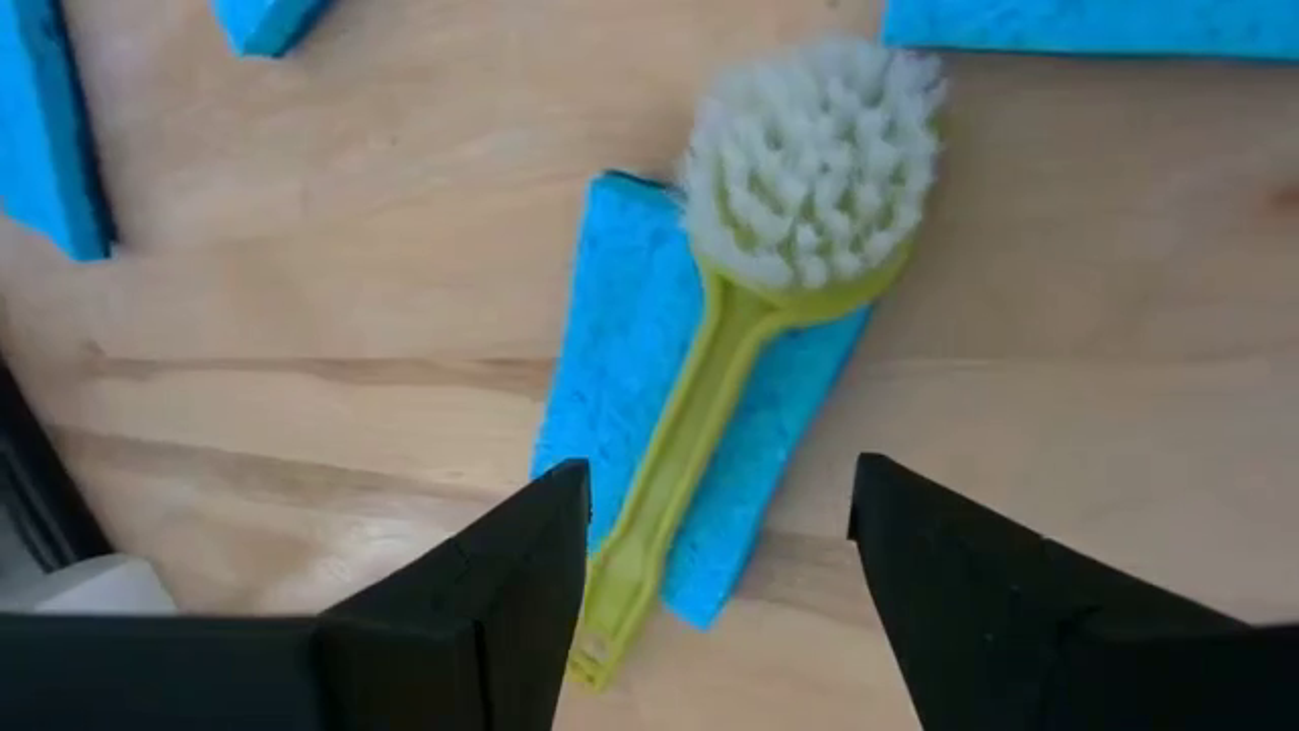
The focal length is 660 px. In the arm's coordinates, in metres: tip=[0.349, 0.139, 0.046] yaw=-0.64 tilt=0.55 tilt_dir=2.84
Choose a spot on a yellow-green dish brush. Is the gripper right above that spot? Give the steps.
Yellow-green dish brush: at (701, 386)
Spot straight below the gripper: (783, 394)
Offset right in the picture ~ -0.014 m
Offset up in the picture ~ 0.002 m
Picture right, in the arm's axes = (cos(yaw), sin(yaw)) = (cos(-0.64), sin(-0.64)) = (0.802, -0.597)
Picture up, in the arm's axes = (-sin(yaw), cos(yaw)) = (0.597, 0.802)
Move = offset right * picture right + offset up * picture up = -0.014 * (0.802, -0.597) + 0.002 * (0.597, 0.802) = (-0.010, 0.010) m
Target = tip + move = (0.349, 0.139) + (-0.010, 0.010) = (0.339, 0.149) m
Distance to move = sqrt((-0.010)**2 + 0.010**2) = 0.014 m
Lined up (within 0.02 m)? 0.014 < 0.02, so yes
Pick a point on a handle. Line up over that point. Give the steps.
Handle: at (682, 451)
Spot straight below the gripper: (783, 394)
Offset right in the picture ~ -0.018 m
Offset up in the picture ~ -0.016 m
Picture right, in the arm's axes = (cos(yaw), sin(yaw)) = (cos(-0.64), sin(-0.64)) = (0.802, -0.597)
Picture up, in the arm's axes = (-sin(yaw), cos(yaw)) = (0.597, 0.802)
Move = offset right * picture right + offset up * picture up = -0.018 * (0.802, -0.597) + (-0.016) * (0.597, 0.802) = (-0.024, -0.002) m
Target = tip + move = (0.349, 0.139) + (-0.024, -0.002) = (0.325, 0.137) m
Distance to move = sqrt((-0.024)**2 + (-0.002)**2) = 0.024 m
Lined up already (within 0.02 m)? 0.024 >= 0.02, so no
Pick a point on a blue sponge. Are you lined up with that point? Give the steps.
Blue sponge: at (611, 346)
Spot straight below the gripper: (783, 394)
Offset right in the picture ~ -0.041 m
Offset up in the picture ~ 0.000 m
Picture right, in the arm's axes = (cos(yaw), sin(yaw)) = (cos(-0.64), sin(-0.64)) = (0.802, -0.597)
Picture up, in the arm's axes = (-sin(yaw), cos(yaw)) = (0.597, 0.802)
Move = offset right * picture right + offset up * picture up = -0.041 * (0.802, -0.597) + 0.000 * (0.597, 0.802) = (-0.033, 0.024) m
Target = tip + move = (0.349, 0.139) + (-0.033, 0.024) = (0.316, 0.163) m
Distance to move = sqrt((-0.033)**2 + 0.024**2) = 0.041 m
Lined up (within 0.02 m)? 0.041 >= 0.02, so no
